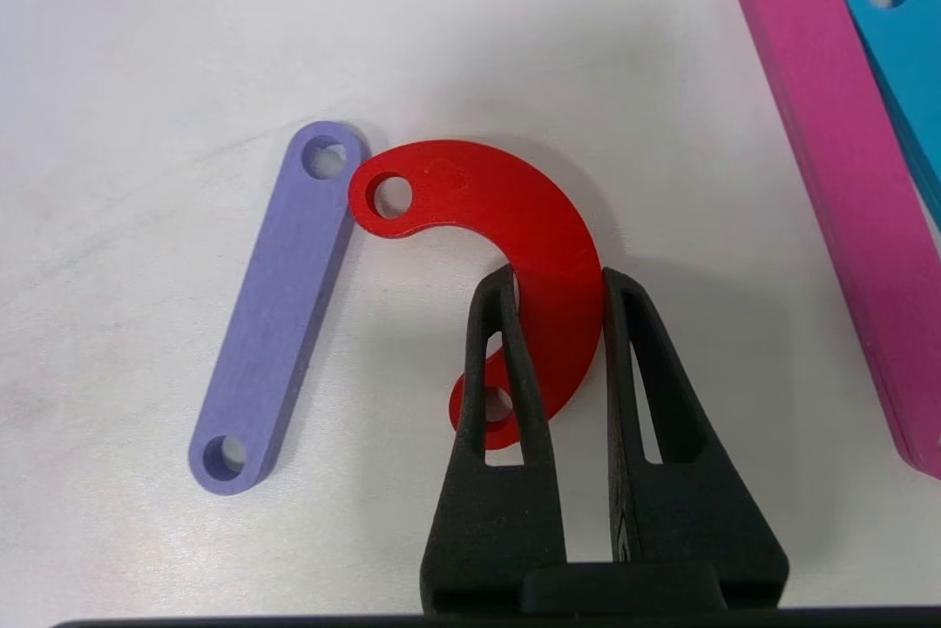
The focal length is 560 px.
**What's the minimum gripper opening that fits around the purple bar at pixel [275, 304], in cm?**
2.0

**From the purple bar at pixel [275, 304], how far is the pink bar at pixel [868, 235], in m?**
0.130

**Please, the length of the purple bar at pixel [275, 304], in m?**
0.089

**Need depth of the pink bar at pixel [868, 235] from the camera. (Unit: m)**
0.119

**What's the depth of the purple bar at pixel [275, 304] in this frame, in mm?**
127

